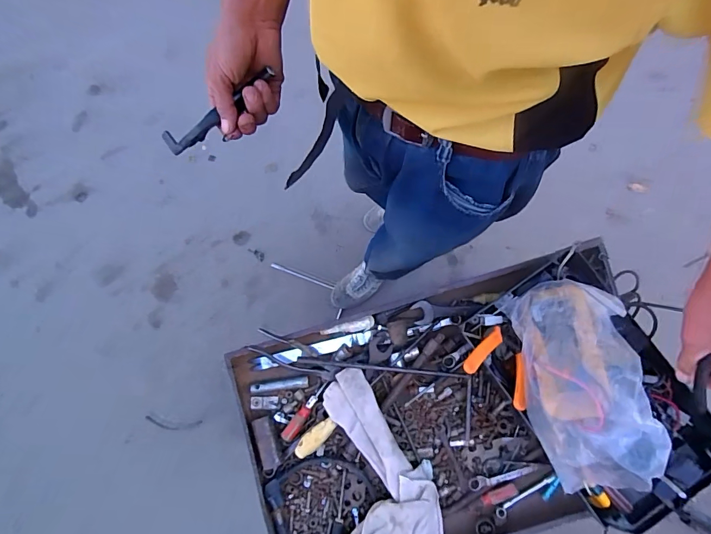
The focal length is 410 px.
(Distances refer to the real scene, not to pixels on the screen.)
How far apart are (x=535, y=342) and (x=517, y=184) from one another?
0.22 m

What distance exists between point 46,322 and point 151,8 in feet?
3.97

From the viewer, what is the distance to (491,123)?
0.38 metres

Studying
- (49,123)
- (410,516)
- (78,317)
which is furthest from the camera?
(49,123)

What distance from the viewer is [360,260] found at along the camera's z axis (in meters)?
1.34

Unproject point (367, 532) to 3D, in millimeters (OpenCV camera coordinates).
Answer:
(19, 398, 617)

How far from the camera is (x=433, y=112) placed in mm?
371

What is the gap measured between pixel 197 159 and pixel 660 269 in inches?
62.83

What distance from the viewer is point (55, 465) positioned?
1.25 meters

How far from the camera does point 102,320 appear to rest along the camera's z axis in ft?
4.27

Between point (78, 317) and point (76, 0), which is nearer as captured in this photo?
point (78, 317)

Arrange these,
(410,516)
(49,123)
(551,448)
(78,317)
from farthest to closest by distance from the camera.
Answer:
1. (49,123)
2. (78,317)
3. (410,516)
4. (551,448)

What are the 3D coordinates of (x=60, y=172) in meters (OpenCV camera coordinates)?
(-1.022, -0.327, 1.425)

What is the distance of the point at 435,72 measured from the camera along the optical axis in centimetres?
30.2

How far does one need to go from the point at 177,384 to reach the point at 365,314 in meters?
0.89

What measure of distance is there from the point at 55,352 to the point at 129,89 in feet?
3.10

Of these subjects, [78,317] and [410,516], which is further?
[78,317]

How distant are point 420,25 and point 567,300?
17.44 inches

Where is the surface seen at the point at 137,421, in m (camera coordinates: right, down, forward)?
(-0.675, 0.478, 1.271)

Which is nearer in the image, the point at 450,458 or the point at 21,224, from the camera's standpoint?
the point at 450,458

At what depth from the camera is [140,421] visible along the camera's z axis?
1277 mm

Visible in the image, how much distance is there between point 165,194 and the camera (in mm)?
1454

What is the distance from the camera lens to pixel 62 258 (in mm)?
1352
